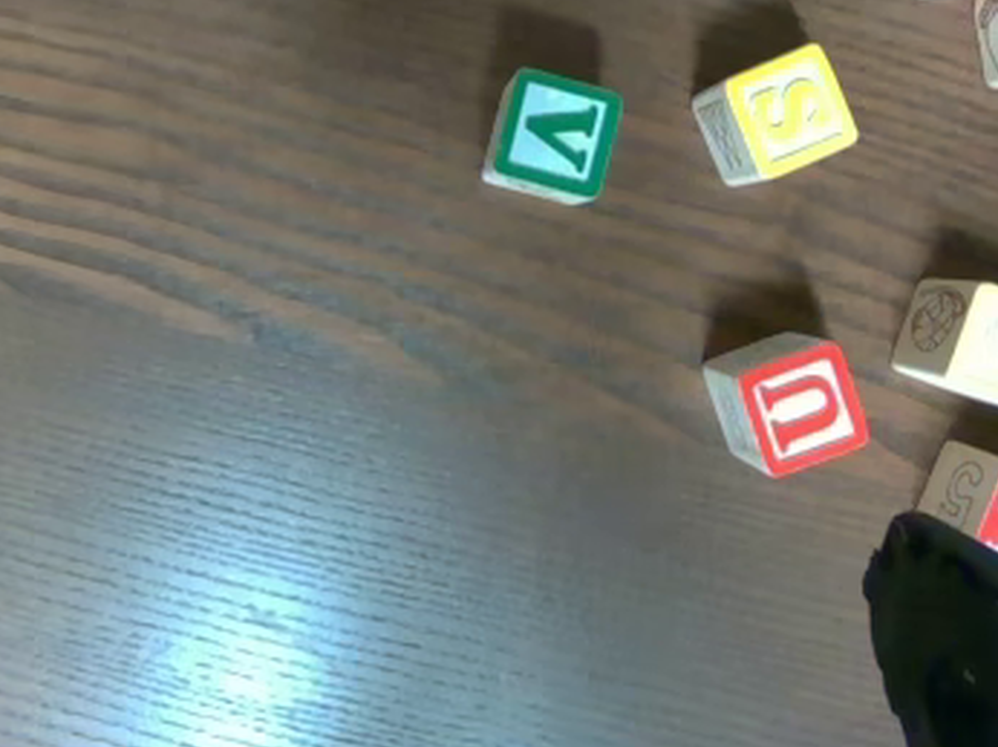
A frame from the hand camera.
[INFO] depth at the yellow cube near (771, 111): 25.9 centimeters
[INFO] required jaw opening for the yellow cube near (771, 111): 3.9 centimeters
